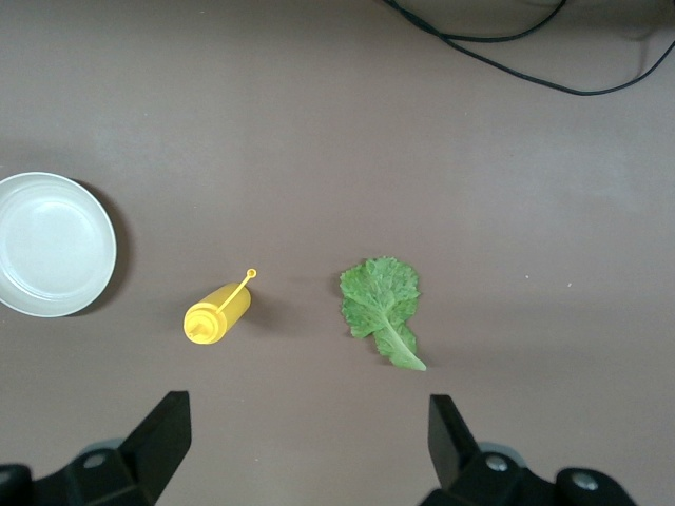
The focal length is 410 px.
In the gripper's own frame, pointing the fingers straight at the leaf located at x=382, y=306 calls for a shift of 2.9 in right and 2.3 in down.
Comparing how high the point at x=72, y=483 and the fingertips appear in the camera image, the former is lower.
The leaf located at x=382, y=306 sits 16.2 in from the gripper's fingertips.
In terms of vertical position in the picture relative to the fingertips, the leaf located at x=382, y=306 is further up.
